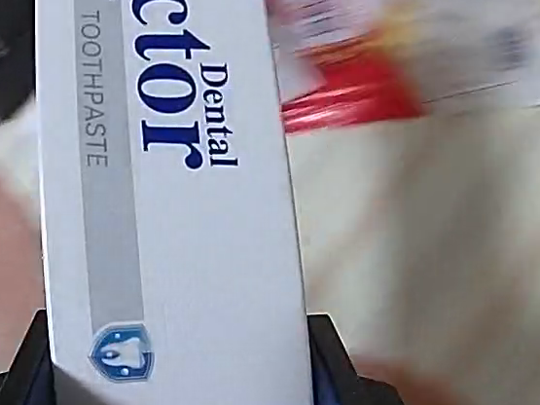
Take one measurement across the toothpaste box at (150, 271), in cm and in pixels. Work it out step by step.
Physical span ~ 4.5 cm
Endpoints: (45, 282), (298, 257)
Span in pixels = sqrt((298 - 45)**2 + (282 - 257)**2) = 254 px
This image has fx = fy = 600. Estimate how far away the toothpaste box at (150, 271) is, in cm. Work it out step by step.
Distance = focal length * physical span / span in pixels = 600 * 4.5 / 254 = 10.6 cm
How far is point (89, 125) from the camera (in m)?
0.109
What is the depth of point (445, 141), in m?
0.287
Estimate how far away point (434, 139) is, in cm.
29.0
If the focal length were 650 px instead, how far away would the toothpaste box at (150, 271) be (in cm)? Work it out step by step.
Distance = focal length * physical span / span in pixels = 650 * 4.5 / 254 = 11.5 cm
